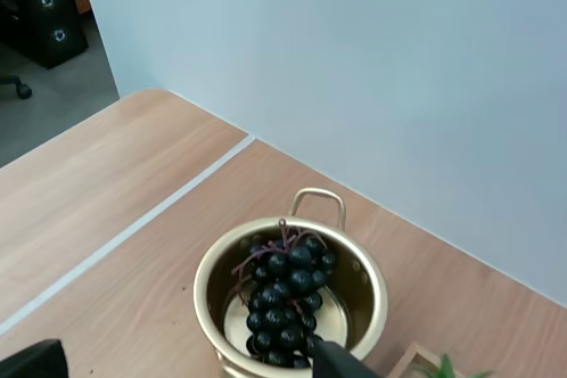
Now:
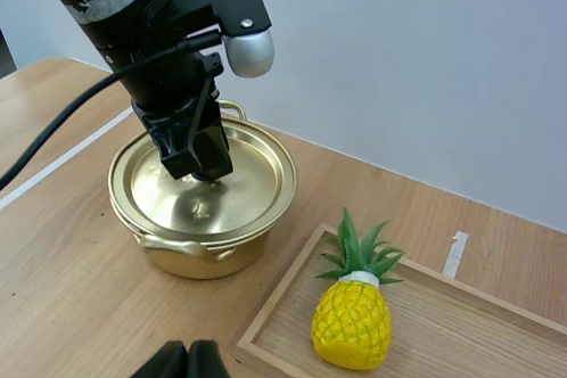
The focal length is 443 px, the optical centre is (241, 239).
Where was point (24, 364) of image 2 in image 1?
out of view
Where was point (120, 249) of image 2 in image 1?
[196, 337]
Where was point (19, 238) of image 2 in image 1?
[102, 305]
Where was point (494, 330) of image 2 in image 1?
out of view
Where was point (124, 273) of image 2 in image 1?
[199, 365]
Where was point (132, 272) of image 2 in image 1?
[207, 365]
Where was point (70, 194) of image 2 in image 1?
[154, 258]
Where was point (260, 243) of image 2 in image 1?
hidden
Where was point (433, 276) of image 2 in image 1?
out of view
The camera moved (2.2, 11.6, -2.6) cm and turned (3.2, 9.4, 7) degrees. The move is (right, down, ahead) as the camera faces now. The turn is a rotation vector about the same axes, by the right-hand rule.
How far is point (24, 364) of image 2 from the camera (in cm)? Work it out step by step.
Match in image 1: out of view, so can't triangulate
Depth ≈ 35.6 cm
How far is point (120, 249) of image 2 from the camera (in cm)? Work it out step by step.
Match in image 1: (196, 337)
Lens distortion: small
Corrected for the turn = (196, 337) rotated by (-3.2, -9.4, -7) degrees = (134, 376)
Parallax in y = 376 − 249 = 127 px
Pixels from centre = 376 − 239 = 137 px
Depth = (focal length × move down − pixels from centre × move ahead) ÷ parallax = (443 × 11.6 − 137 × (-2.6)) ÷ 127 = (5138.8 − (-356.2)) ÷ 127 = 5495 ÷ 127 = 43.3 cm
